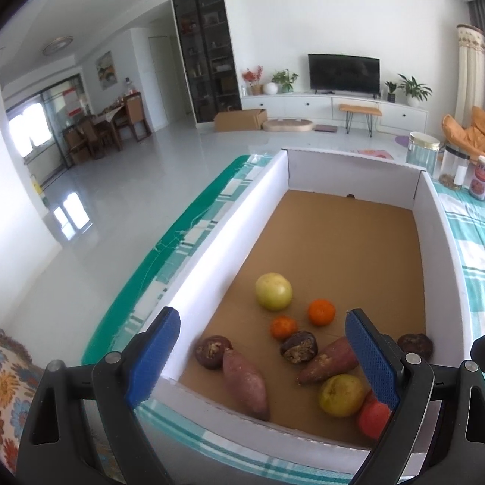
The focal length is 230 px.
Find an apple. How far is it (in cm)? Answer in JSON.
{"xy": [273, 288], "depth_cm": 27.4}
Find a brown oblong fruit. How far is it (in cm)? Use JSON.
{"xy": [244, 381], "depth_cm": 20.2}
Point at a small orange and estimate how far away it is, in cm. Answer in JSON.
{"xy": [320, 312], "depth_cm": 26.4}
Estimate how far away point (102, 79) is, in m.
2.815
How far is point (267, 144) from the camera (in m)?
2.215
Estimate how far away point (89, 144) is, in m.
3.102
